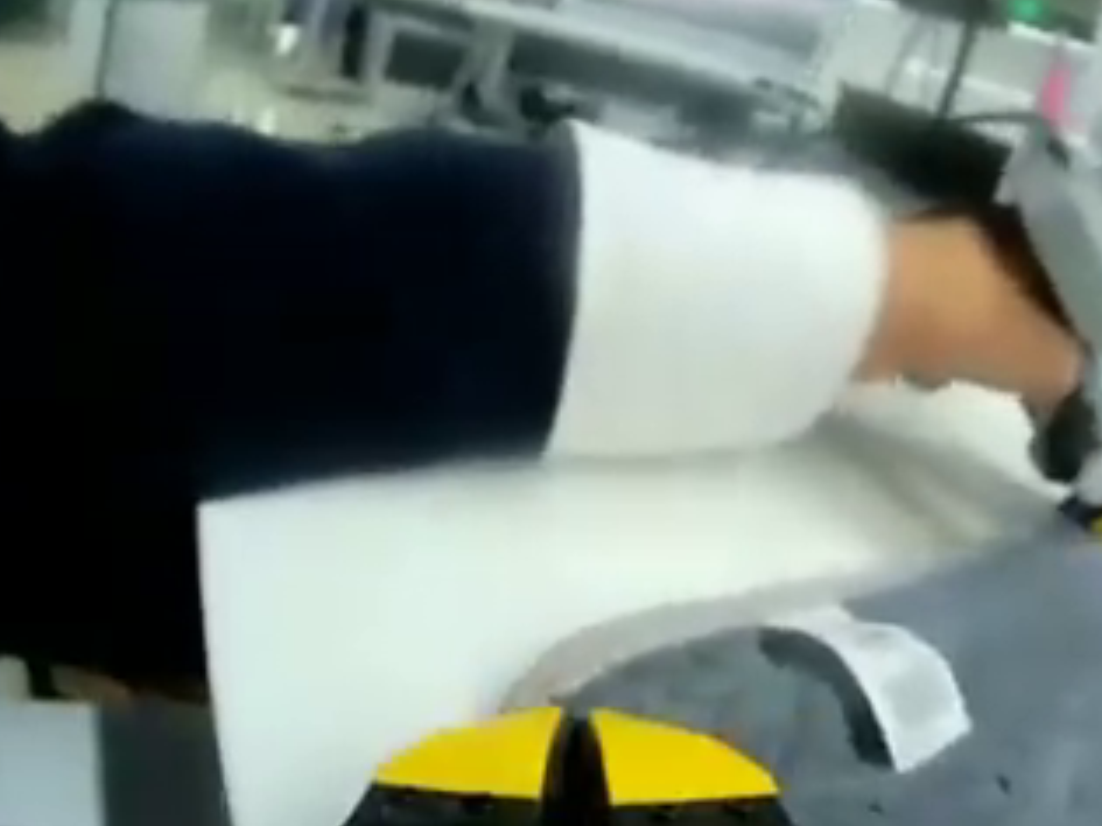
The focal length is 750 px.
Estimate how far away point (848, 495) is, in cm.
24.3
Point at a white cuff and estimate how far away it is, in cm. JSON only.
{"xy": [725, 281], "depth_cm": 18.4}
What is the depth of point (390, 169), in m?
0.172
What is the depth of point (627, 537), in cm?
18.8
